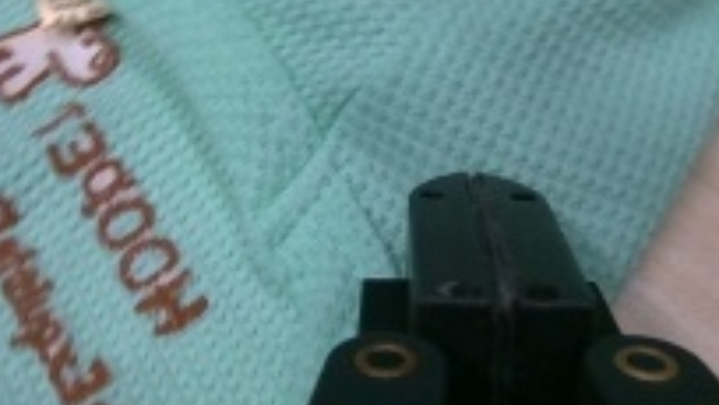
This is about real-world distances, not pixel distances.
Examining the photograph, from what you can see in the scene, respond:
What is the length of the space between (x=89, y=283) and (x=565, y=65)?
0.226ft

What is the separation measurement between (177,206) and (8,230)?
2.4 cm

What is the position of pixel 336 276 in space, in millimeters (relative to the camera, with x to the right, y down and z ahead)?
(-3, 9, 95)

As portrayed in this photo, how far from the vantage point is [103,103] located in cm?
11.6

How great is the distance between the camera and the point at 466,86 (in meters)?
0.10

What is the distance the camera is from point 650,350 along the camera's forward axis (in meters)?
0.07

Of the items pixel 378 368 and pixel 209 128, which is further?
pixel 209 128

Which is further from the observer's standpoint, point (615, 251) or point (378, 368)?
point (615, 251)

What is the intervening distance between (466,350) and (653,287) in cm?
4.7

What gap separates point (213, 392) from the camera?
9.3cm

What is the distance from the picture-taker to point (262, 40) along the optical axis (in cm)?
10.8

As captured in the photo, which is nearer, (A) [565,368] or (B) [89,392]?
(A) [565,368]

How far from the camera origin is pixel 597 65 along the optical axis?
10.3 centimetres

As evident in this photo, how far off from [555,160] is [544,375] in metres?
0.03

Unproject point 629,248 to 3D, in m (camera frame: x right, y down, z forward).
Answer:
(0.034, 0.006, 0.097)

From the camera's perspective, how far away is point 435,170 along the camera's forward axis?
9.9 cm

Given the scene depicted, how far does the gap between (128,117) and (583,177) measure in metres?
0.07

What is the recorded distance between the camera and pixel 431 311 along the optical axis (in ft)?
0.24

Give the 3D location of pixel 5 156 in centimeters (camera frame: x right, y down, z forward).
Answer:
(-5.1, -0.7, 11.3)

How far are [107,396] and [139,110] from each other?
0.04 m

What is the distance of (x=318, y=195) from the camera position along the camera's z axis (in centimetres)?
9.8
